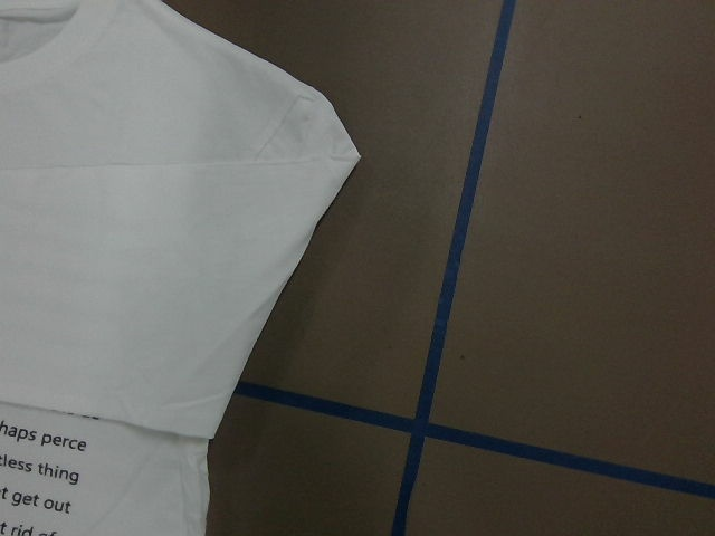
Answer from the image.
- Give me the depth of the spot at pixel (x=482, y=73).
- 16.5 inches
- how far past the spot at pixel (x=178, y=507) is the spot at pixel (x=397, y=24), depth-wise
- 2.5 inches
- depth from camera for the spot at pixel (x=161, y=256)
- 15.2 inches
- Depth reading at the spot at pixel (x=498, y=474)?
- 14.7 inches
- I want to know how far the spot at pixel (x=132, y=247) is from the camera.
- 15.2 inches
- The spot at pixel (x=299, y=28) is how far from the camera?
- 16.5 inches
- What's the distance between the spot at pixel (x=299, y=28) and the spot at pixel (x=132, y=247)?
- 8.6 inches
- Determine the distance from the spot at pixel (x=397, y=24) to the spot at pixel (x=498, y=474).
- 14.1 inches
